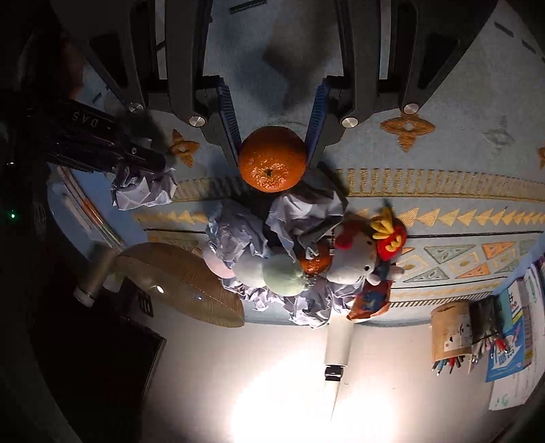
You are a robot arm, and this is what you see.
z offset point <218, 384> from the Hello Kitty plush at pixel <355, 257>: 6.9 inches
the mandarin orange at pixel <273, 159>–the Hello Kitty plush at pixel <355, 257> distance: 5.0 inches
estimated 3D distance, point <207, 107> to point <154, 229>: 12.3 inches
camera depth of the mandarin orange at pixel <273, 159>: 4.0 inches
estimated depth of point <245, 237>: 6.6 inches
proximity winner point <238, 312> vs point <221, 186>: point <221, 186>
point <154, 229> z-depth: 12.5 inches
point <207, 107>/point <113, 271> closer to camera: point <207, 107>
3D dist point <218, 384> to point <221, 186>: 17.8 inches
